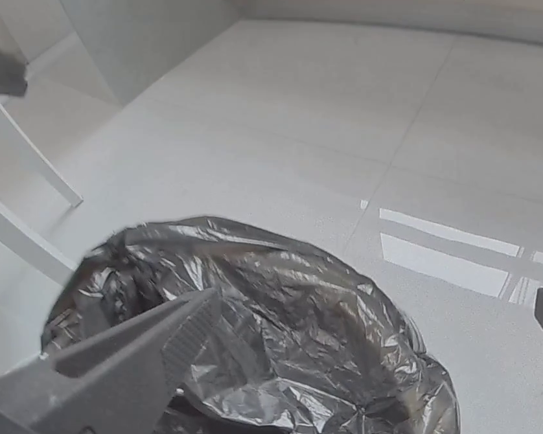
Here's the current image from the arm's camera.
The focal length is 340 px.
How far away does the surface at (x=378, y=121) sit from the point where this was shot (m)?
0.568 m.
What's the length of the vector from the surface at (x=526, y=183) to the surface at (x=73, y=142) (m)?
1.089 m.
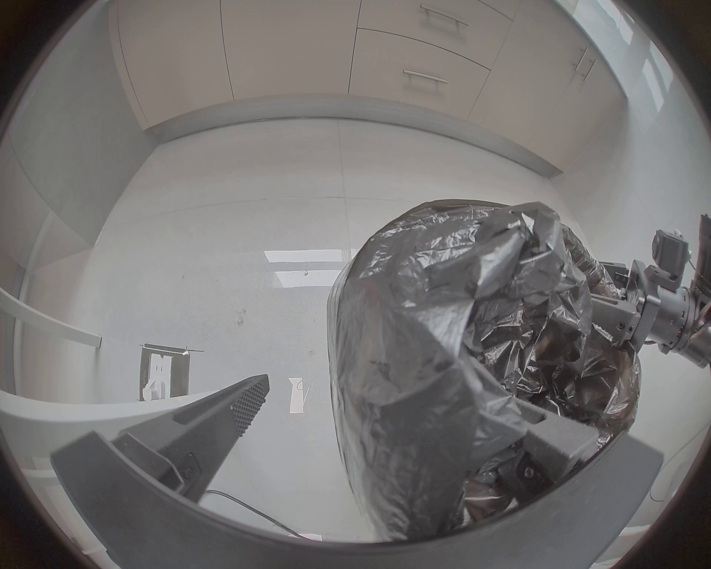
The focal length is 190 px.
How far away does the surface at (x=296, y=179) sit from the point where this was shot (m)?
0.415 m.
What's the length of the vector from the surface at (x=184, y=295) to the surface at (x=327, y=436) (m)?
0.340 m.
